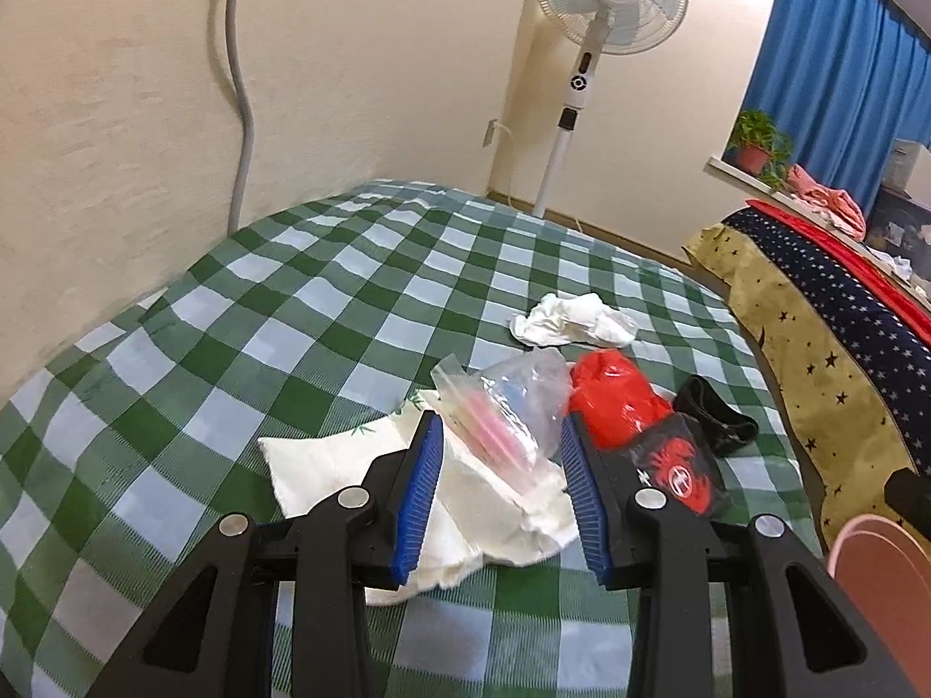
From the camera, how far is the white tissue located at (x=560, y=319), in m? 0.292 metres
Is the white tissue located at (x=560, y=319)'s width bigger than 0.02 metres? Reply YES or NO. YES
